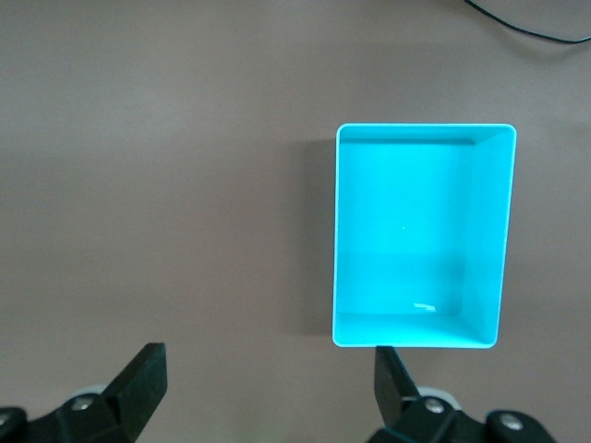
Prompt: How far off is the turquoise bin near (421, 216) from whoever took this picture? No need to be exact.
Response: 59 cm from the camera.

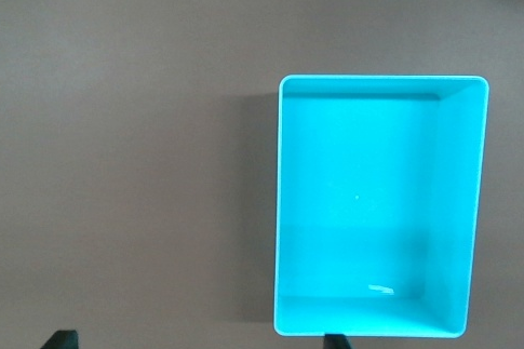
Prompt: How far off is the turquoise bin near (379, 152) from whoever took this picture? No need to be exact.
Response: 59 cm from the camera.

